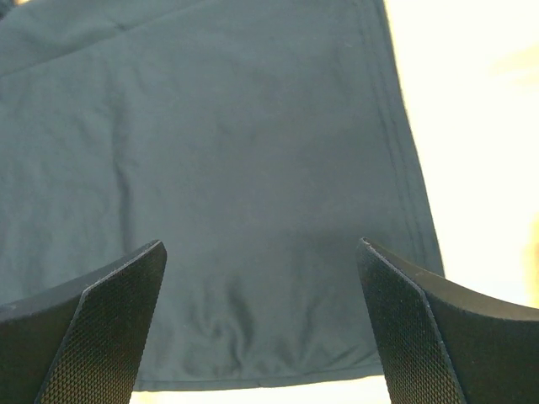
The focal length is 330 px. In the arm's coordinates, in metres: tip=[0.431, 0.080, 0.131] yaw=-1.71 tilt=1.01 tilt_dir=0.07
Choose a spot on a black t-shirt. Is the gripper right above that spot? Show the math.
Black t-shirt: pixel (234, 130)
Where the gripper would land: (310, 242)
Error right in the image ≈ -0.063 m
Error up in the image ≈ 0.095 m
Image right, in the arm's axes = (cos(yaw), sin(yaw)) = (cos(-1.71), sin(-1.71)) = (-0.139, -0.990)
Image up, in the arm's axes = (-sin(yaw), cos(yaw)) = (0.990, -0.139)
Move = error right * image right + error up * image up = -0.063 * (-0.139, -0.990) + 0.095 * (0.990, -0.139) = (0.103, 0.049) m
Goal = tip + move = (0.431, 0.080) + (0.103, 0.049) = (0.534, 0.129) m
Distance to move = sqrt(0.103^2 + 0.049^2) = 0.114 m
Lined up (within 0.02 m)? 0.114 >= 0.02, so no
